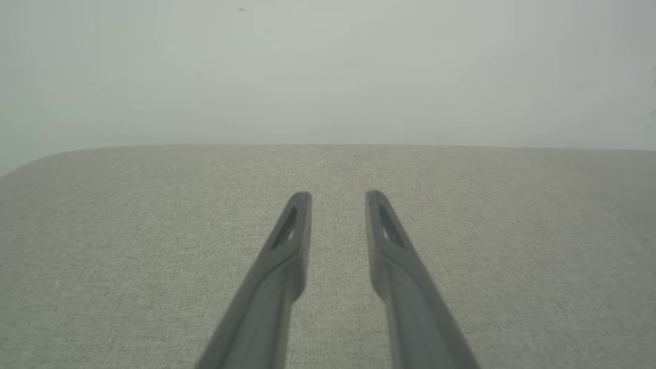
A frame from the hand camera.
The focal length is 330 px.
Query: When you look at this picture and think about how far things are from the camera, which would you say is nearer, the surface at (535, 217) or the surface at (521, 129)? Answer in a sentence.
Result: In this photo, of the surface at (535, 217) and the surface at (521, 129), the one closer to the camera is the surface at (535, 217).
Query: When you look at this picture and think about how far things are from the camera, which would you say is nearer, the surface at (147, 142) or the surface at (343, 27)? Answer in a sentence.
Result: In this photo, of the surface at (147, 142) and the surface at (343, 27), the one closer to the camera is the surface at (343, 27).
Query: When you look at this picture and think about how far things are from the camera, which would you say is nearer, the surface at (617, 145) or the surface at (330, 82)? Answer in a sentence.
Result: In this photo, of the surface at (617, 145) and the surface at (330, 82), the one closer to the camera is the surface at (330, 82).
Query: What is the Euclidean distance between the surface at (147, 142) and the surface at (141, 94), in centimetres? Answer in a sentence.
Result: The 3D distance between the surface at (147, 142) and the surface at (141, 94) comes to 9.3 centimeters.
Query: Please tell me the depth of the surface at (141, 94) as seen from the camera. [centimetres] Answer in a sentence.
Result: Looking through the camera, the surface at (141, 94) is about 58.9 centimeters away.
